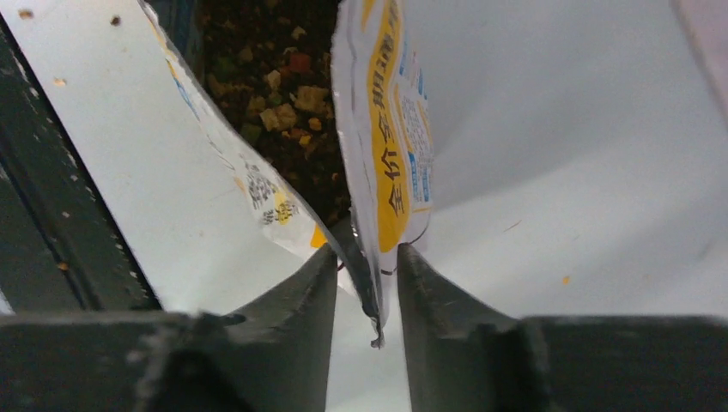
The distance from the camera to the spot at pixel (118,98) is 386 mm.
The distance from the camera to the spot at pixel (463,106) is 429 mm.
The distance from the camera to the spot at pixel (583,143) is 447 mm.
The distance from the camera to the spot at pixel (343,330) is 415 mm.
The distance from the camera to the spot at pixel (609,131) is 451 mm.
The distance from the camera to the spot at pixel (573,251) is 445 mm.
